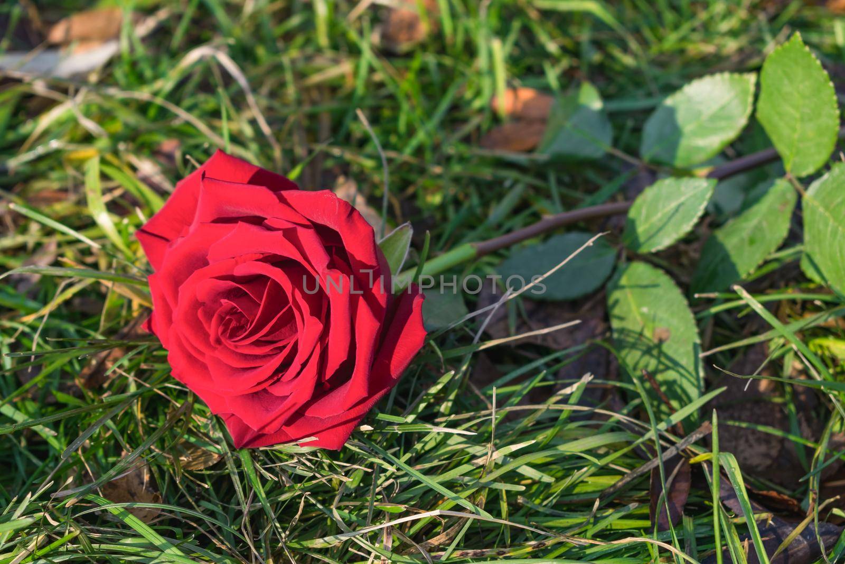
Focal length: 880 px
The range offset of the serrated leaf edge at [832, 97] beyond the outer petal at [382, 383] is 4.2 centimeters.
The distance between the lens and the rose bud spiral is 26.5 centimeters.
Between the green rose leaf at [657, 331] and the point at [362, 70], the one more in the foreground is the green rose leaf at [657, 331].
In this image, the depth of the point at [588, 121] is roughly 39.3 centimeters.
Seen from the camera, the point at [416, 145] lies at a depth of 41.6 centimeters.
